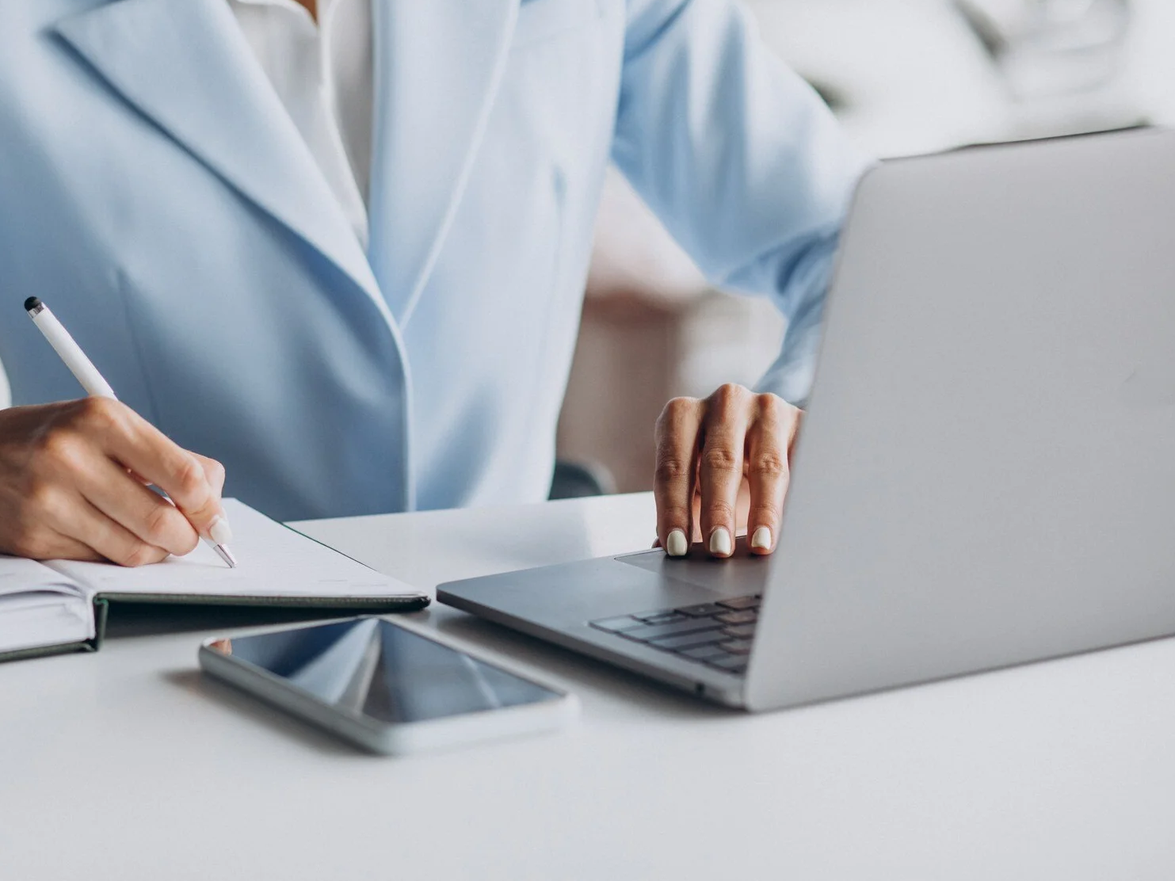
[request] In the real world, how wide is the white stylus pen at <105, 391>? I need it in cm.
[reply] around 1.0 centimeters
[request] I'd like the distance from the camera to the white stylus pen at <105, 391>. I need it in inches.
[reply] around 35.9 inches
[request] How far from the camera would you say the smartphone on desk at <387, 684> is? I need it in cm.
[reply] around 74.2 centimeters
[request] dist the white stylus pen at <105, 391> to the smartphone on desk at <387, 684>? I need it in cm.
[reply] around 22.1 centimeters
